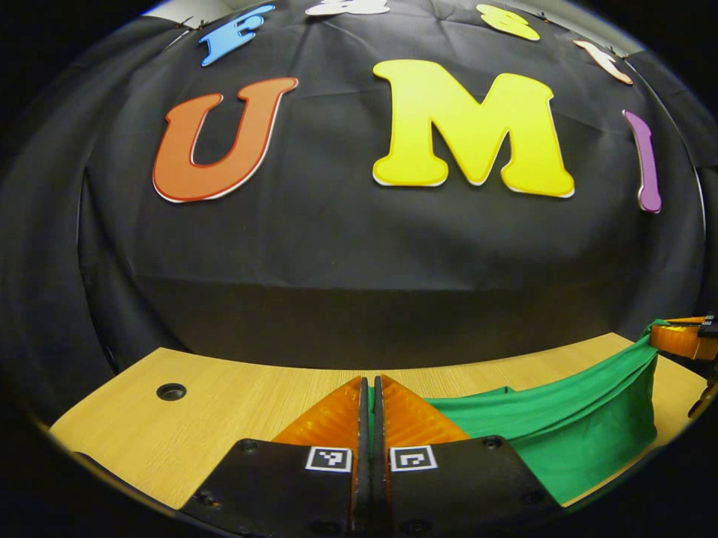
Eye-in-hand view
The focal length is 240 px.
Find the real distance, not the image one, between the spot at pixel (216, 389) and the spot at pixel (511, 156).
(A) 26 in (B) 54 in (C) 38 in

A

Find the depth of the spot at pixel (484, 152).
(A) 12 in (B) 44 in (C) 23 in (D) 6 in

A

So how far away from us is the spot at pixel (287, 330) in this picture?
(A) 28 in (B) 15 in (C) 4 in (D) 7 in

B

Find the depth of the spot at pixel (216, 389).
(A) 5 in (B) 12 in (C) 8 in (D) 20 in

B

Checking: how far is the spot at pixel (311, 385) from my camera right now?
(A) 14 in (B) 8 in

A

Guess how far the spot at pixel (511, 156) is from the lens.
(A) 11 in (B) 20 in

A

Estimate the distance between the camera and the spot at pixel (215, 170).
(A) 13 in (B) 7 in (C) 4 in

A

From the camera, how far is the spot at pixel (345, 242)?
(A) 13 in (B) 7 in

A

